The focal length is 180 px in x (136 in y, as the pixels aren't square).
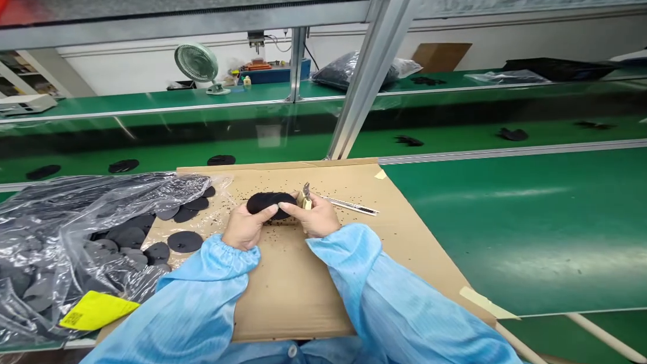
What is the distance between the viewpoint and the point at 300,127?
5.180ft

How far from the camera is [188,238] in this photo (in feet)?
1.008

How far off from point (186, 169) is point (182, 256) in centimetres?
28.4

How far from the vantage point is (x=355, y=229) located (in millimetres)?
301

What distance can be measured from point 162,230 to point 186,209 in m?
0.072

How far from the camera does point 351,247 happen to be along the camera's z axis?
0.291 m

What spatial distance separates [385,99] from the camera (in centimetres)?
127.0

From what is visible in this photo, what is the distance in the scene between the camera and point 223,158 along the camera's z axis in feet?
1.655

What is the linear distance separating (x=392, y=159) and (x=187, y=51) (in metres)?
1.121

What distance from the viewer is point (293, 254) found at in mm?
339

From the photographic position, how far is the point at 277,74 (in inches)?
48.19

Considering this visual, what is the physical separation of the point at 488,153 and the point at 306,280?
64.6 centimetres

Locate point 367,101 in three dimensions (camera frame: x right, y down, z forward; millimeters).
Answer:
(78, -202, 388)

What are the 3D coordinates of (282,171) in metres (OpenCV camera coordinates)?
(-0.108, -0.039, 0.486)

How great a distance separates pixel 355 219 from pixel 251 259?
0.238 m

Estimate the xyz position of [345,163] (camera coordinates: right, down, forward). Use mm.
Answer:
(52, -67, 535)

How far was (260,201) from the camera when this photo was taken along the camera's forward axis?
0.303 metres
